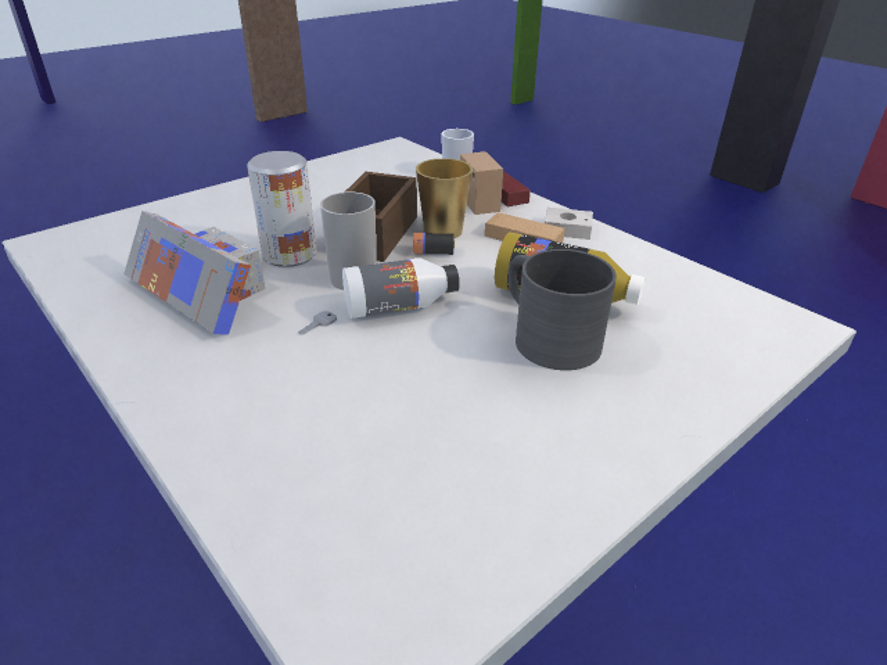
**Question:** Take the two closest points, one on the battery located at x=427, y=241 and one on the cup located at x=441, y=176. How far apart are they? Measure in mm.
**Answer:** 20

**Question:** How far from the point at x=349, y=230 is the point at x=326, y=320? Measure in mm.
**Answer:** 99

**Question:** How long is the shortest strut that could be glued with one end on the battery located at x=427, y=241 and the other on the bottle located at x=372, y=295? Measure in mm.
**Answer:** 79

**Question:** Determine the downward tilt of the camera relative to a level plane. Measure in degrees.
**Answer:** 35

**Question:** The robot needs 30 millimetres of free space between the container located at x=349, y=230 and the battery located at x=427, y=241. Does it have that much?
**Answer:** Yes.

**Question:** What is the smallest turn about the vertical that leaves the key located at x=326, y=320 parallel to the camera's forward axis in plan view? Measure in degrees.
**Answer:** 39

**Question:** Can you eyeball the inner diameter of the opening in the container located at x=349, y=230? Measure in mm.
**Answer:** 55

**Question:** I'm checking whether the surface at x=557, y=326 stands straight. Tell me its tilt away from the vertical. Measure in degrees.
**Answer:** 0

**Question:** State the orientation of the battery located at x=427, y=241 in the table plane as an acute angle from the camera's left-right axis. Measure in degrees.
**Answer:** 1

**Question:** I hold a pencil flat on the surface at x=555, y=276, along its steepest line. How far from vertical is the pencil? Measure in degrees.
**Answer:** 0

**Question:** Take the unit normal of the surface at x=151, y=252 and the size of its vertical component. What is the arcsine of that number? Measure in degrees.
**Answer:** 32

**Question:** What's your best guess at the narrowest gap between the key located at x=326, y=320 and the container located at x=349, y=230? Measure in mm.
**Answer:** 50

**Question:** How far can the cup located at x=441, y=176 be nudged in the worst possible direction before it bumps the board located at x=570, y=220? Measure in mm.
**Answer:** 104

